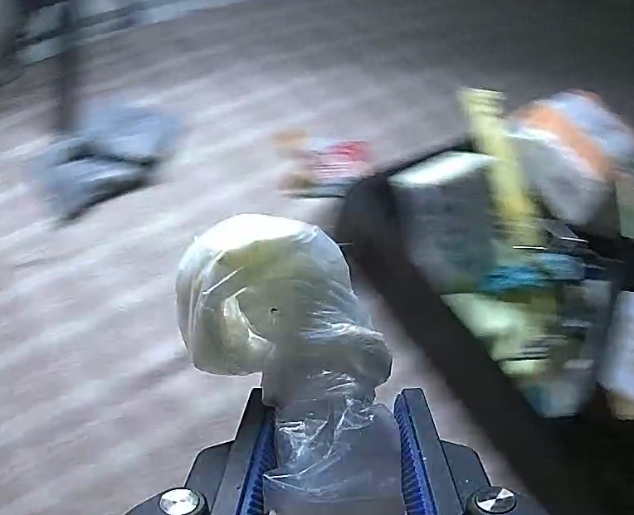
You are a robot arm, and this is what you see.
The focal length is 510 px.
- How much more depth does the spot at (x=196, y=153) have than the spot at (x=82, y=332)? Round it. Say it as you would aloud.
- Four inches
- How much more depth does the spot at (x=51, y=38) have than the spot at (x=619, y=512)? Round it. Say it as you would aloud.
- Eight inches
- How much more depth does the spot at (x=265, y=104) have than the spot at (x=439, y=326)? Round it. Say it as you would aloud.
- Five inches
- Distance of the spot at (x=138, y=99) from the lens? Round it. Say it as you would aloud.
- Fifteen inches
- Next, the distance between the spot at (x=138, y=99) and the spot at (x=82, y=332). Round it. Say it as you would aloud.
- Eight inches
